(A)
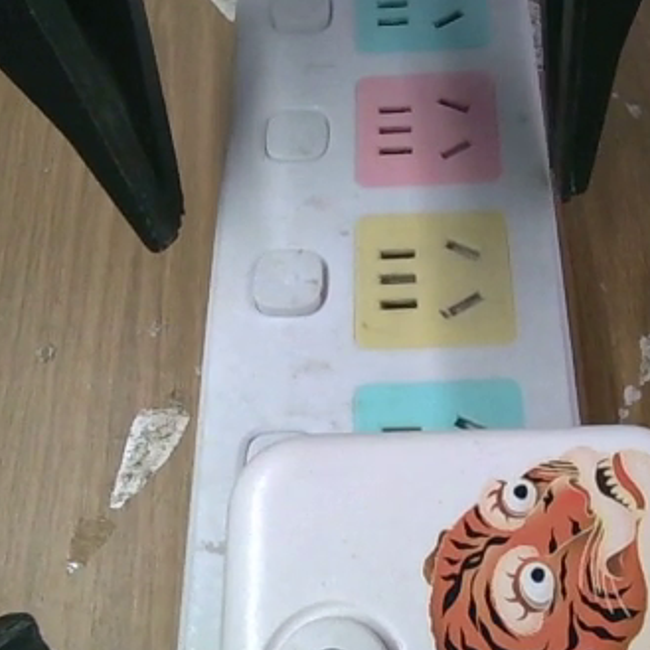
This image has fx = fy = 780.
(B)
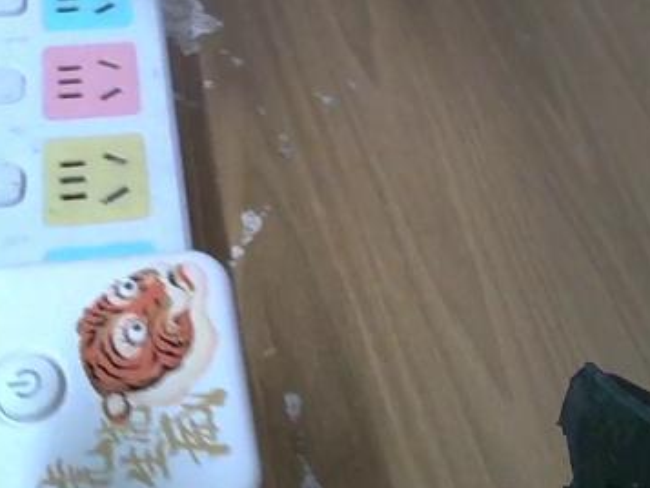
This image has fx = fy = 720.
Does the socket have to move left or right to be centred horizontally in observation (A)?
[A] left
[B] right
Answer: A
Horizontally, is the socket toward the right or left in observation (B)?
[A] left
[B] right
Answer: A
